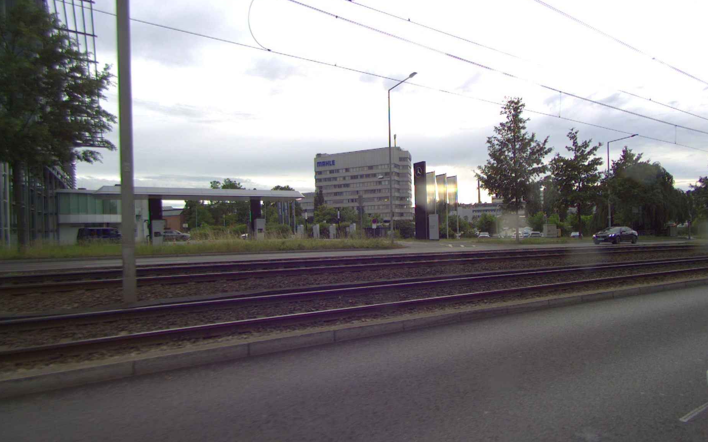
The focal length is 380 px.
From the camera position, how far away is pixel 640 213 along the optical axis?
4906 centimetres

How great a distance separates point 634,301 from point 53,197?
55.3m

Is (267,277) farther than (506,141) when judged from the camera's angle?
No

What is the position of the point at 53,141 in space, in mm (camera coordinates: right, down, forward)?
(-15468, -3956, 19669)

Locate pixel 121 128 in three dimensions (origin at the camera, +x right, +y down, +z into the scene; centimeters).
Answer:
(-411, -158, 674)

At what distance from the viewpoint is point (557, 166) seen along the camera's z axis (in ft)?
135

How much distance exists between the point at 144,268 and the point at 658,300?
1126 centimetres

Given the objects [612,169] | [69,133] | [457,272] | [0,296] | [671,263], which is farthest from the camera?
[612,169]

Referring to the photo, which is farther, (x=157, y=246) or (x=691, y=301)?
(x=157, y=246)

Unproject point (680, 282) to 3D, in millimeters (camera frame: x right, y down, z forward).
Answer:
(8226, 1476, 9432)

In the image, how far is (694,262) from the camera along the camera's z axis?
50.7 ft

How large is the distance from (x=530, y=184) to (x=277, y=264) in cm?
3006

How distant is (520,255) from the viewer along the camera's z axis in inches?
552

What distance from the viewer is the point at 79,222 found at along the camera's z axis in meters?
45.9

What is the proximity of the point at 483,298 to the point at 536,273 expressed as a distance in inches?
179

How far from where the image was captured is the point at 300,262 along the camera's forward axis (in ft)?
36.9

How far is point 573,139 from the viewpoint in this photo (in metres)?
41.2

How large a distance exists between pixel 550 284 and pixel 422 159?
106ft

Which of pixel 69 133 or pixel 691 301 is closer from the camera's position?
pixel 691 301

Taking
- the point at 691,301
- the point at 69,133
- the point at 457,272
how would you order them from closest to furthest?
the point at 691,301
the point at 457,272
the point at 69,133

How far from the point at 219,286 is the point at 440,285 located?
5.12 m

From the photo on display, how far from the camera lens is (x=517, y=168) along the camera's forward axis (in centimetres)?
3403

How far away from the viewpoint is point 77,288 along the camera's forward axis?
7.13 m
